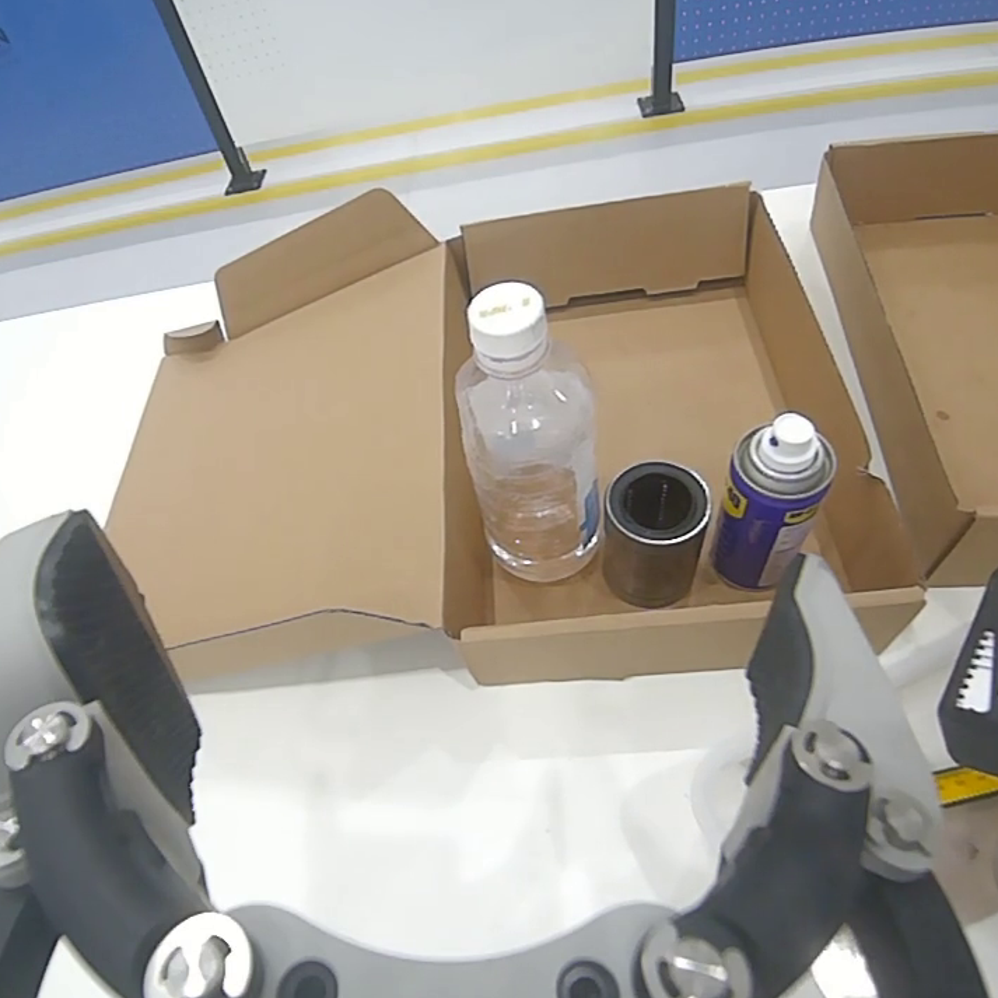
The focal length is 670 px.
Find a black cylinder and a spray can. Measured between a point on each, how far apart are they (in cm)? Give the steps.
Black cylinder: pixel (657, 529), depth ≈ 31.8 cm
Spray can: pixel (773, 501), depth ≈ 29.5 cm
Difference across the image ≈ 4.7 cm
Depth difference = 31.8 - 29.5 = 2.3 cm
Total distance = √(difference across the image² + depth difference²) = √(4.7² + 2.3²) = 5.2 cm
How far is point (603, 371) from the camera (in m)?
0.471
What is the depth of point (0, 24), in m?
2.019
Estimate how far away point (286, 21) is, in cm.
203.6
